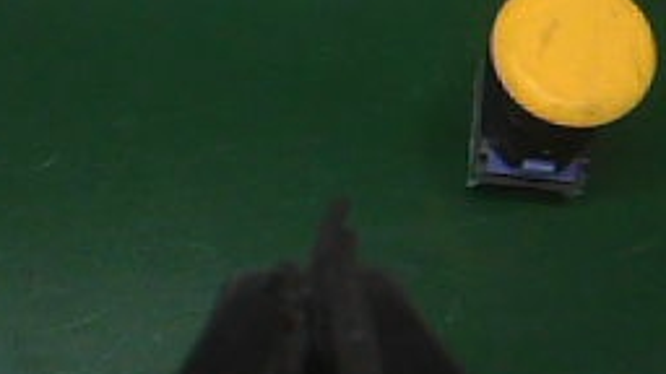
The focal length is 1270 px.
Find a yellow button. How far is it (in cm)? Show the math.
Position in the image: (573, 50)
Opposite edges: (492, 50), (654, 50)
Size in the image = 654 − 492 = 162 px
Physical size ≈ 3.8 cm
Distance from the camera = focal length × physical size / size in the image = 1270 × 3.8 / 162 = 29.8 cm
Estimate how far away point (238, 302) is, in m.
0.108
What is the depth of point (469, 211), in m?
0.356
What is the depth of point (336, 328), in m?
0.104
